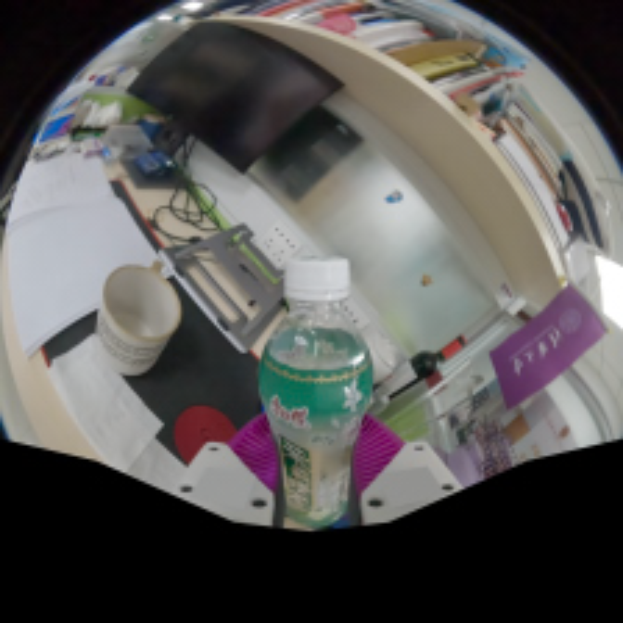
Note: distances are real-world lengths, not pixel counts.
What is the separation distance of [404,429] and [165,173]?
776mm

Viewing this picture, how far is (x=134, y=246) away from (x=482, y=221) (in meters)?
0.640

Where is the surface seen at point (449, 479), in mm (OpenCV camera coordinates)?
(51, 63, 62)

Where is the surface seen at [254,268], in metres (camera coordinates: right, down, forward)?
(-0.127, -0.093, 0.520)

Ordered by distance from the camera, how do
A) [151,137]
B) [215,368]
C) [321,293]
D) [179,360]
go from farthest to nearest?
[151,137] > [215,368] > [179,360] > [321,293]

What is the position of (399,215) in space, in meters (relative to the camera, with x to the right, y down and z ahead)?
(0.192, -0.211, 0.487)

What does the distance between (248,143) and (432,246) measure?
18.45 inches

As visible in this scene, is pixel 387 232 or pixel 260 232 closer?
pixel 387 232

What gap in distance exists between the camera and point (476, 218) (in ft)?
1.298

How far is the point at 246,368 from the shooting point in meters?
0.354

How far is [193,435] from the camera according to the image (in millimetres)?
220

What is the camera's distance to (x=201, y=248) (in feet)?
1.347

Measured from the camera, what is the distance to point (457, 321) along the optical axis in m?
0.524

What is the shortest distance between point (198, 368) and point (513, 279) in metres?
0.635

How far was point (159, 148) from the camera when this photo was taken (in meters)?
0.454

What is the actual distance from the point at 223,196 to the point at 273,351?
1.860 feet

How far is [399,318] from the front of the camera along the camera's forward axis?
56.1cm

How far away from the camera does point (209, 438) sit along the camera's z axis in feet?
0.765

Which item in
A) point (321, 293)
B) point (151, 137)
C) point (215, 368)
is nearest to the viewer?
point (321, 293)

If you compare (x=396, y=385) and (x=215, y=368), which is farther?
(x=396, y=385)

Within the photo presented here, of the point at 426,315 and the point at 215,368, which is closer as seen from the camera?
the point at 215,368

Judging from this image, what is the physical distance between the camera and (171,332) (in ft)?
0.630

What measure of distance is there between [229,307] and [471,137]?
1.535ft
